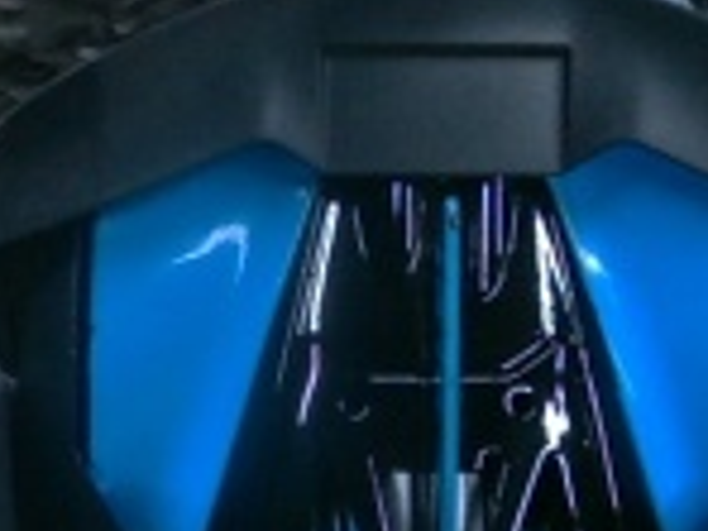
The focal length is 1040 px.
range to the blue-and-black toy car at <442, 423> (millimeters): 69
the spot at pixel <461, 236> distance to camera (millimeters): 69
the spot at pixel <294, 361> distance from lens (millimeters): 70
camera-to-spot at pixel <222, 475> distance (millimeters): 70
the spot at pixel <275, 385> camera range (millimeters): 70
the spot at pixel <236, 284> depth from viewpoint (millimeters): 70
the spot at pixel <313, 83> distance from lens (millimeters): 69
